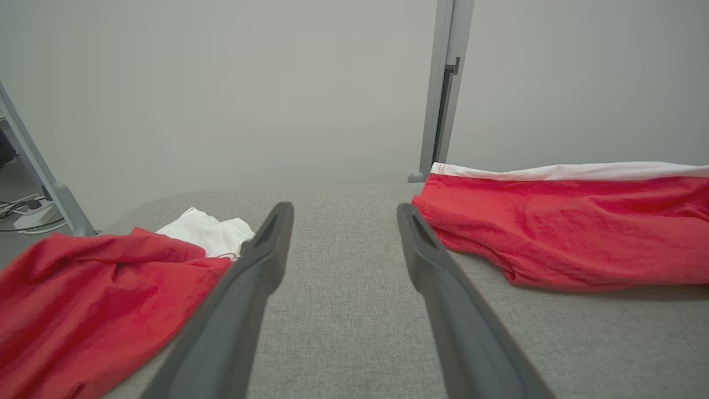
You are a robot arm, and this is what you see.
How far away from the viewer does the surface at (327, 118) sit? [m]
0.602 metres
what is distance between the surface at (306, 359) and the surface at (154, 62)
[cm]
64.7 centimetres
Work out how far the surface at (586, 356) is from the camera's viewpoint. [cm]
16.7 centimetres
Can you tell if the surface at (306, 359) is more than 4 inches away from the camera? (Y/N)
Y
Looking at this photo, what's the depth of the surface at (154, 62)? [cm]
53.9 centimetres
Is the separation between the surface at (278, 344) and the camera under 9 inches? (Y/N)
Y
